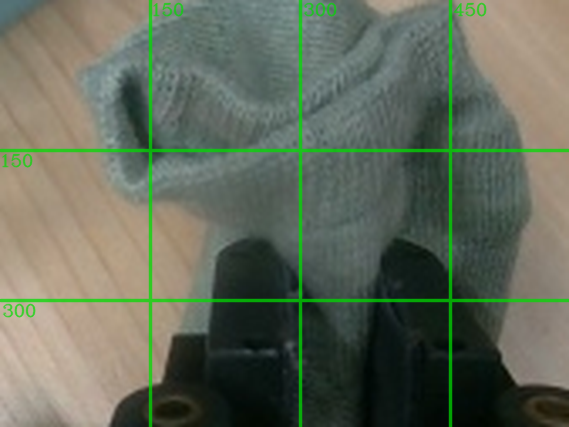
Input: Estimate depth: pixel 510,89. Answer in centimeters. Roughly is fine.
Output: 18 centimeters
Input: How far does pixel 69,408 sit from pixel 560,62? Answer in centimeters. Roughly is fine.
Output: 14 centimeters
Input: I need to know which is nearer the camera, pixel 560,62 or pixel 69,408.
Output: Pixel 69,408
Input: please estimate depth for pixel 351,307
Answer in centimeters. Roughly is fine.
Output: 9 centimeters
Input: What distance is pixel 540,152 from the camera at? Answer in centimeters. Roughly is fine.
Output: 18 centimeters
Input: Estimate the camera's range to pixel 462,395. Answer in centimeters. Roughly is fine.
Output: 7 centimeters
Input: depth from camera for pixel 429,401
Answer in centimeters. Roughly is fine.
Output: 7 centimeters
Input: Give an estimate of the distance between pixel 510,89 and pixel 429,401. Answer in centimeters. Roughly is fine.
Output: 13 centimeters
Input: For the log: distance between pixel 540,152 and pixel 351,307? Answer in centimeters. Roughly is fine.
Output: 11 centimeters
